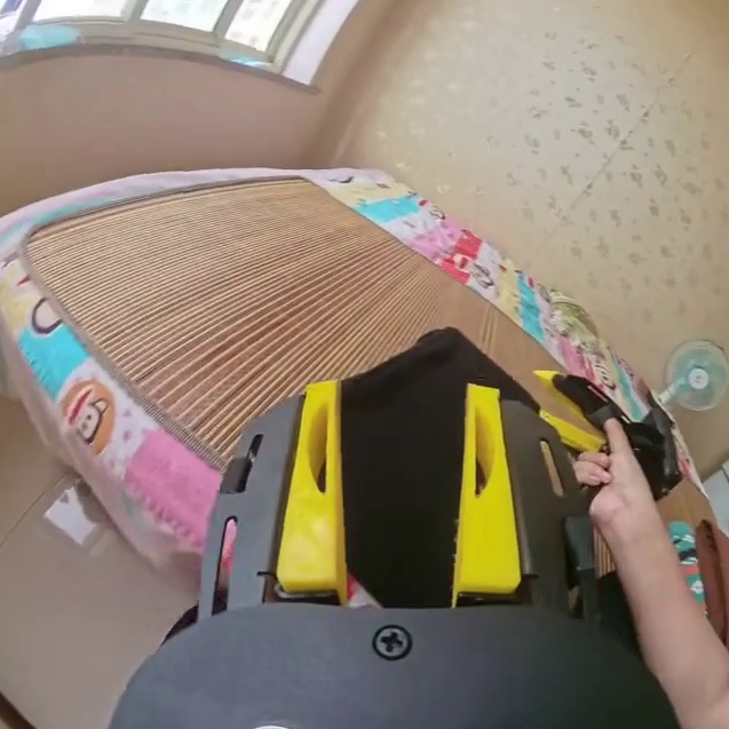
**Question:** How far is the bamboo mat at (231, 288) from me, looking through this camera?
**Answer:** That's 45.7 centimeters.

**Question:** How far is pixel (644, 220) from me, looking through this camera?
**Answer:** That's 111.8 centimeters.

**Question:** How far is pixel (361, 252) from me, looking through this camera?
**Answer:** That's 76.5 centimeters.

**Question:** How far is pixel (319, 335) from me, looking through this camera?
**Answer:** That's 48.1 centimeters.

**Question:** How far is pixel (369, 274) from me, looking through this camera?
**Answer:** That's 70.4 centimeters.

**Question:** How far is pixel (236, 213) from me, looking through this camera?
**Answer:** That's 61.4 centimeters.

